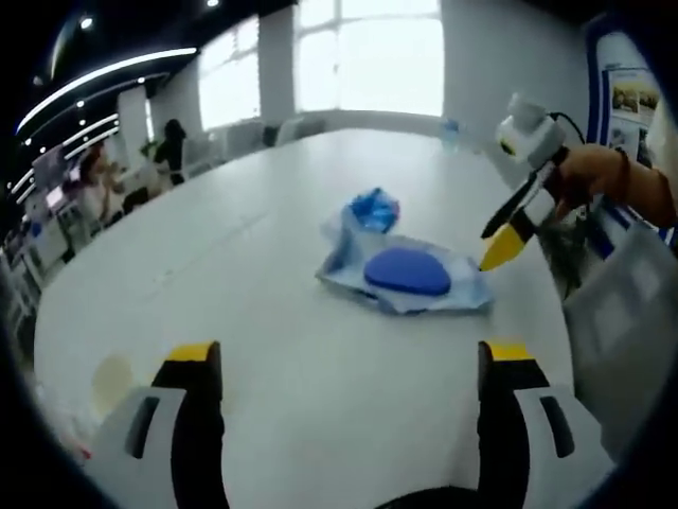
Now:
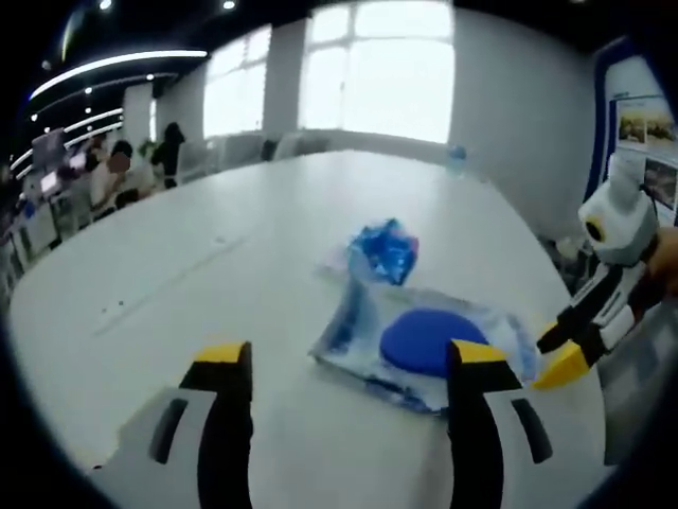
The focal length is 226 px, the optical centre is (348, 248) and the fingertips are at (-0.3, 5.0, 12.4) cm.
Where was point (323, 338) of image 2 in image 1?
[323, 266]
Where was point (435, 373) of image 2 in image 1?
[402, 289]
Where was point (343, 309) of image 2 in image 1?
[337, 247]
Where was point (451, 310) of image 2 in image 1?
[420, 249]
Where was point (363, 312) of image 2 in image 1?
[352, 250]
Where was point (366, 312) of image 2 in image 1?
[354, 250]
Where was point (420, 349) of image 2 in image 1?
[393, 273]
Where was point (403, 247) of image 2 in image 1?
[386, 209]
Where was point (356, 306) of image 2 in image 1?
[347, 246]
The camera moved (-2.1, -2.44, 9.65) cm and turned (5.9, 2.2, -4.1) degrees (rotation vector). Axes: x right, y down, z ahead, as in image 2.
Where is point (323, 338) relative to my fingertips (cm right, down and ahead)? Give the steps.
In image 1: (323, 266)
Lens distortion: too large to triangulate
Depth by eye ≈ 16.3 cm
Right of the camera ≈ -1.9 cm
Down from the camera ≈ 6.9 cm
Offset = (right, down, depth) − fingertips = (-1.9, 6.9, 16.3) − (-0.3, 5.0, 12.4) = (-1.6, 1.9, 3.9) cm
Would the fingertips close on that exact spot? no
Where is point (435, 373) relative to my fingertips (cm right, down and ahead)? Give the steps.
In image 1: (402, 289)
Lens distortion: too large to triangulate
Depth by eye ≈ 15.2 cm
Right of the camera ≈ 7.1 cm
Down from the camera ≈ 10.1 cm
Offset = (right, down, depth) − fingertips = (7.1, 10.1, 15.2) − (-0.3, 5.0, 12.4) = (7.4, 5.1, 2.8) cm
Would the fingertips close on that exact spot? no
